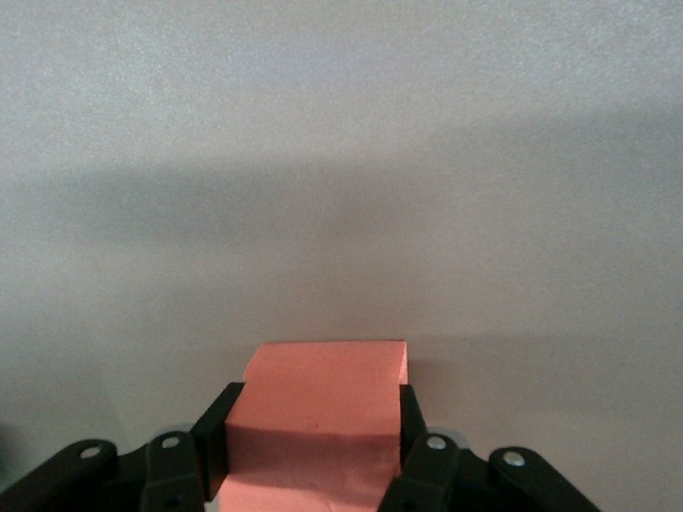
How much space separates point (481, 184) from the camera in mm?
144

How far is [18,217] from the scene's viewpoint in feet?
0.571

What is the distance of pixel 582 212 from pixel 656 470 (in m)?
0.121

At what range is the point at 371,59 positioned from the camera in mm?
135

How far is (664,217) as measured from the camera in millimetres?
139

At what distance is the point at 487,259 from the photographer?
0.153 meters

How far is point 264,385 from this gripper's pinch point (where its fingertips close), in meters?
0.032

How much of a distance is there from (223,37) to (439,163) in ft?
0.278

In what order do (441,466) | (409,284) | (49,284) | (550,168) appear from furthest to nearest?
(49,284)
(409,284)
(550,168)
(441,466)

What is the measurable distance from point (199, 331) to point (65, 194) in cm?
7.8

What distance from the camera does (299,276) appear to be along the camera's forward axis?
16.6 cm

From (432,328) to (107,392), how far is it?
0.161 m

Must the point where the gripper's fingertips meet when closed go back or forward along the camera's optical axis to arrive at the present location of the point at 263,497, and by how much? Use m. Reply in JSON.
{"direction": "back", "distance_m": 0.036}

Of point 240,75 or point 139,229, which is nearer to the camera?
point 240,75

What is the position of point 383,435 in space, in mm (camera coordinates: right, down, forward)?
(11, 51, 120)

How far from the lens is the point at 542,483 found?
0.316ft

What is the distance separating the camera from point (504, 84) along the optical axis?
0.434 feet

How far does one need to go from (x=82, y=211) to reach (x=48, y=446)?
0.142 m

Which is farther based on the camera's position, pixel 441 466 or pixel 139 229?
pixel 139 229

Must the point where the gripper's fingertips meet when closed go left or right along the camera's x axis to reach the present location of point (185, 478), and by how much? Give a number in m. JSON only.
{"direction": "left", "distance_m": 0.025}

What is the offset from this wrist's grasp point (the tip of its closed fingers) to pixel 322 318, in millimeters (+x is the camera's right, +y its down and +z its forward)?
(1, -38, 6)

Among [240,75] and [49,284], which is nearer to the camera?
[240,75]

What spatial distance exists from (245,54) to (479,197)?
94 mm

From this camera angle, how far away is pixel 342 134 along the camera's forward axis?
14.4cm

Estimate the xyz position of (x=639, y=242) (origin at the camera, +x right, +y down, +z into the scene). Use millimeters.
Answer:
(103, -6, 143)

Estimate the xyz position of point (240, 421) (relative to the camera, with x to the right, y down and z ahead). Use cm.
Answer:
(-3.2, 5.0, 12.8)

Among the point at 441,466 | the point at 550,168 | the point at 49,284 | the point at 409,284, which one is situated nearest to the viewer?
the point at 441,466
